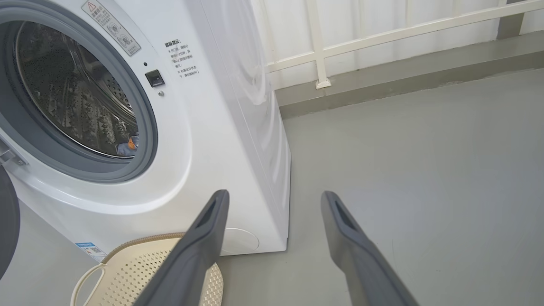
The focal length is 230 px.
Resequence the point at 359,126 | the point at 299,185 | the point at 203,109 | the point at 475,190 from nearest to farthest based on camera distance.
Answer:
1. the point at 203,109
2. the point at 475,190
3. the point at 299,185
4. the point at 359,126

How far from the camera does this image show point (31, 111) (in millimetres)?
430

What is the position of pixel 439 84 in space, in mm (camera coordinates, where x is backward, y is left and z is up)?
(-894, -640, 261)

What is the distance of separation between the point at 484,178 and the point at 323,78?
673mm

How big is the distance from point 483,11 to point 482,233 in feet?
2.85

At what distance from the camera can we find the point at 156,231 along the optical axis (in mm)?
509

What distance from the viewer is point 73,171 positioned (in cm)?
44.6

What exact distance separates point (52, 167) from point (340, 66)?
1.05m

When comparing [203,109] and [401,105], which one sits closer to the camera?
[203,109]

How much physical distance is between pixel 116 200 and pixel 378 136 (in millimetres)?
754

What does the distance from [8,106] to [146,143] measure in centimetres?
27.0

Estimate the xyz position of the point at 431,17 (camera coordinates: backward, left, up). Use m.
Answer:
(-0.895, -0.614, 0.520)

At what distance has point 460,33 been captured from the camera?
0.94 metres

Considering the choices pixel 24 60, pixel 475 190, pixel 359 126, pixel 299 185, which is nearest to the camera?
pixel 24 60

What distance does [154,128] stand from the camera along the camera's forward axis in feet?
1.24

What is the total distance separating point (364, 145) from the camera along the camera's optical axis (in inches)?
29.70

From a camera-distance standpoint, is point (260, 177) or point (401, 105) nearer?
point (260, 177)

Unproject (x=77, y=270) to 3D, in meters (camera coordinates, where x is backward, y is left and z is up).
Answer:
(-0.678, 0.602, -0.363)

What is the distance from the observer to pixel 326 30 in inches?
37.50

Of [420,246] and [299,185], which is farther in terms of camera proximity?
[299,185]

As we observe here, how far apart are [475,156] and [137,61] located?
0.77 m

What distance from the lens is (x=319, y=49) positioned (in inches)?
37.90

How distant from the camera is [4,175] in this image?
0.42m
